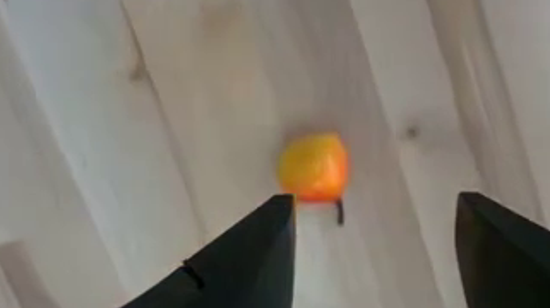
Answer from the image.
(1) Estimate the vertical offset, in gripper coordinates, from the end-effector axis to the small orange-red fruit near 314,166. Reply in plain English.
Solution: In the gripper frame, the vertical correction needed to align with the small orange-red fruit near 314,166 is 3.6 centimeters down.
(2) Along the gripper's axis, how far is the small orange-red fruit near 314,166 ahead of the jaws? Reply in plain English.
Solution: Along where the gripper points, the separation between its tips and the small orange-red fruit near 314,166 is 10.7 centimeters.
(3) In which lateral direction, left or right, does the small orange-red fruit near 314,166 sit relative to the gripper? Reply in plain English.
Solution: Relative to my fingers, the small orange-red fruit near 314,166 is on my left.
